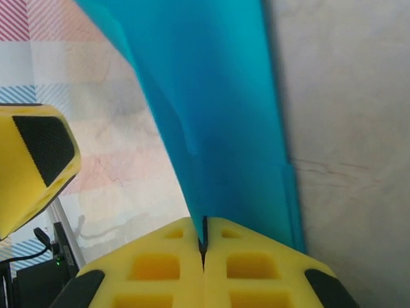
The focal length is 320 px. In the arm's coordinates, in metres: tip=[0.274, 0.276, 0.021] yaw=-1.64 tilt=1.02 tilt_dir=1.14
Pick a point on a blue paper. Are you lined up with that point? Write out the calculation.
Blue paper: at (187, 66)
Spot straight below the gripper: (232, 224)
Offset right in the picture ~ -0.018 m
Offset up in the picture ~ 0.049 m
Picture right, in the arm's axes = (cos(yaw), sin(yaw)) = (cos(-1.64), sin(-1.64)) = (-0.069, -0.998)
Picture up, in the arm's axes = (-sin(yaw), cos(yaw)) = (0.998, -0.069)
Move = offset right * picture right + offset up * picture up = -0.018 * (-0.069, -0.998) + 0.049 * (0.998, -0.069) = (0.050, 0.015) m
New position = tip + move = (0.274, 0.276) + (0.050, 0.015) = (0.324, 0.291) m
Distance to move = sqrt(0.050**2 + 0.015**2) = 0.052 m
Lined up (within 0.02 m)? 0.052 >= 0.02, so no
